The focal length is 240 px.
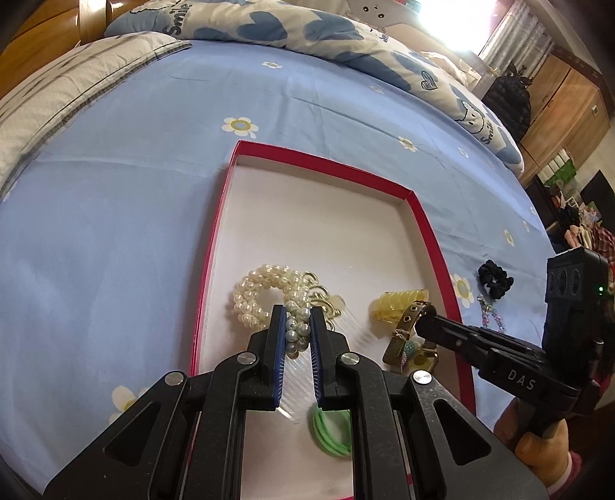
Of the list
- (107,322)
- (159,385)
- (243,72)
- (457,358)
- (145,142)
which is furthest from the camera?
(243,72)

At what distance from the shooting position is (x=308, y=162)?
0.235 m

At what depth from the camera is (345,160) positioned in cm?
29.1

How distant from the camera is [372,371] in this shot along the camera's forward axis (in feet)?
0.232

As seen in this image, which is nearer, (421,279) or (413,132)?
(421,279)

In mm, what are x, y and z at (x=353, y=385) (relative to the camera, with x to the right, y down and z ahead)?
(19, 44, 69)

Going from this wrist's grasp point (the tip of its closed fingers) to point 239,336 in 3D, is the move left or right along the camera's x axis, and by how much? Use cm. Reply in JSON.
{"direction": "left", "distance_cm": 3.7}

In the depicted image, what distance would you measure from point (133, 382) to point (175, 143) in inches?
9.11

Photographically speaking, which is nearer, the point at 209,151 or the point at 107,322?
the point at 107,322

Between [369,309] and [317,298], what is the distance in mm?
57

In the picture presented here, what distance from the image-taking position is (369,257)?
0.702ft

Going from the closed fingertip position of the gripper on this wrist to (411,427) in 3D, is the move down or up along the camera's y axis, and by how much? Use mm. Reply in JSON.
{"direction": "down", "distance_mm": 19}

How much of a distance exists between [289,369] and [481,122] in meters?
1.165

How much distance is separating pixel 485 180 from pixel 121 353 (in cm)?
83.2

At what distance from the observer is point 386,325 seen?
180mm

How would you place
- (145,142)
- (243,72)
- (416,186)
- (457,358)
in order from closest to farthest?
(457,358), (145,142), (416,186), (243,72)

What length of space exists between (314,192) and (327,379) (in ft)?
0.641

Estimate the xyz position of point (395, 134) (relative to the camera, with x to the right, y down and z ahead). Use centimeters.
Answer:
(19.5, -23.6, 40.0)

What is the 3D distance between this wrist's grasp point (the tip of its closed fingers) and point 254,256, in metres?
0.065

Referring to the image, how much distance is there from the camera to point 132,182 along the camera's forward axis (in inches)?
6.92

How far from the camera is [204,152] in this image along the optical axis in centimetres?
22.0

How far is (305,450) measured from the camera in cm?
11.2

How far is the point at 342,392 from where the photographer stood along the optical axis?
0.219 feet

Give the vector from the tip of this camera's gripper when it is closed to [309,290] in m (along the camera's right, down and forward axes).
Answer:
(0.008, -0.011, 0.023)

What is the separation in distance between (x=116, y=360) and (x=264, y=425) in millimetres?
100

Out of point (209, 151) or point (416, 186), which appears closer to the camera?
point (209, 151)

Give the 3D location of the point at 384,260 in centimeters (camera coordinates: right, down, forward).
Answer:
(8.4, 0.7, 21.9)
